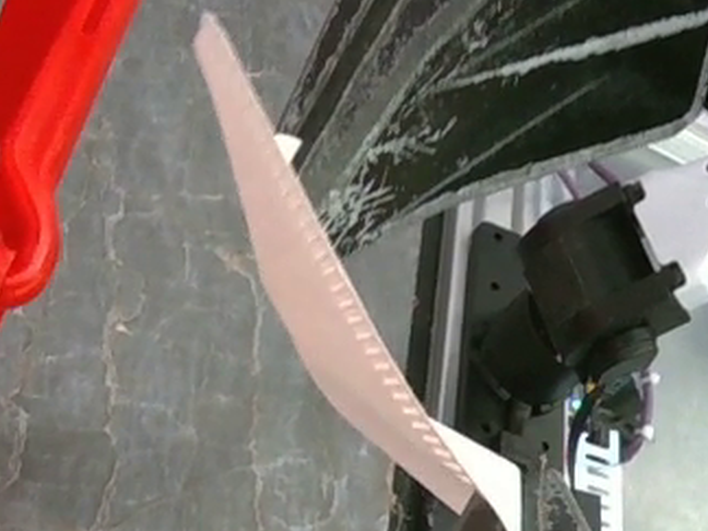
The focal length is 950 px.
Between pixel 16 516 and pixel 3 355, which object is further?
pixel 3 355

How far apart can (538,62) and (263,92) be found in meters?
0.473

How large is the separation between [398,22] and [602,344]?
347 mm

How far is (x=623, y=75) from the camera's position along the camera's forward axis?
0.543ft

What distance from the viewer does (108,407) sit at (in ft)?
1.522

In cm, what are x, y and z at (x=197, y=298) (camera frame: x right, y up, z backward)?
(-7.8, -1.8, -51.4)

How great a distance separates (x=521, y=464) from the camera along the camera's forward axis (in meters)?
0.523

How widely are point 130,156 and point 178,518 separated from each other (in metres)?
0.201

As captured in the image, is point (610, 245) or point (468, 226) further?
point (468, 226)

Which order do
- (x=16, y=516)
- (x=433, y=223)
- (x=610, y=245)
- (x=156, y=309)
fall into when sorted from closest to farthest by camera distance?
(x=16, y=516) → (x=610, y=245) → (x=156, y=309) → (x=433, y=223)

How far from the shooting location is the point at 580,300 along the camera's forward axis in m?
0.456

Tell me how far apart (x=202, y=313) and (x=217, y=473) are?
8.7 cm

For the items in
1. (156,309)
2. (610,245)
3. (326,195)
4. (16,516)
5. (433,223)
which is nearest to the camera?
(326,195)

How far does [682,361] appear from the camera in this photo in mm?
639

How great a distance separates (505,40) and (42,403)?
0.359 meters

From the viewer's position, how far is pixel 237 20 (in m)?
0.630

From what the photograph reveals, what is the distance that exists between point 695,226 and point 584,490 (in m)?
0.191

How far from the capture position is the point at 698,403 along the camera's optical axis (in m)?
0.624

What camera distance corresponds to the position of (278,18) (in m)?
0.647

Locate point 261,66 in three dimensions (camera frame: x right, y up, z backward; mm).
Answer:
(-53, 121, -617)

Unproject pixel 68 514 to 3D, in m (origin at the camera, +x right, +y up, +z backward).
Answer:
(-0.122, -0.110, -0.431)

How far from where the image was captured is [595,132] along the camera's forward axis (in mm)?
166

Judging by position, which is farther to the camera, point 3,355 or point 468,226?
point 468,226
